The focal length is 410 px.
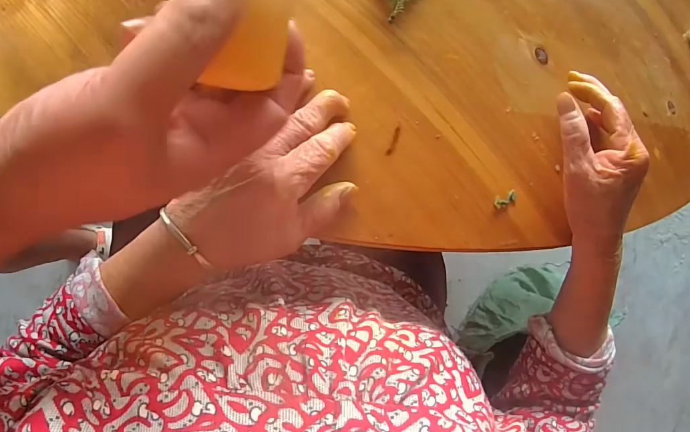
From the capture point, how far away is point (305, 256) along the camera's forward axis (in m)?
0.503

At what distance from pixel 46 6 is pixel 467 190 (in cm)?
40.1

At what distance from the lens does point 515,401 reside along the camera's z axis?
337 mm

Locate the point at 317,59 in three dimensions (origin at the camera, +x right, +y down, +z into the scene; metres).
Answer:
(-0.017, -0.114, 0.287)

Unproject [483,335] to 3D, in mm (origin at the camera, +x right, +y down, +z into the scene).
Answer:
(254, 206, 687)

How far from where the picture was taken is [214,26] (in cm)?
13.0

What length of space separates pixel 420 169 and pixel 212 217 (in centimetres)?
14.5

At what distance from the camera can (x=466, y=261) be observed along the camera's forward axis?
1091 mm

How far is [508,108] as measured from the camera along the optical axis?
0.968 ft

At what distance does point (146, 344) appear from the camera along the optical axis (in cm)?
21.5

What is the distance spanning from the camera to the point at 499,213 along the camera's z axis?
0.950ft

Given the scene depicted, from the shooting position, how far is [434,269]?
52.4 centimetres

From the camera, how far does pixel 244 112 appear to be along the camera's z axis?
0.607 feet

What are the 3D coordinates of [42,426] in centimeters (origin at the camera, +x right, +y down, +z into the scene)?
(-13.7, 9.8, 13.4)
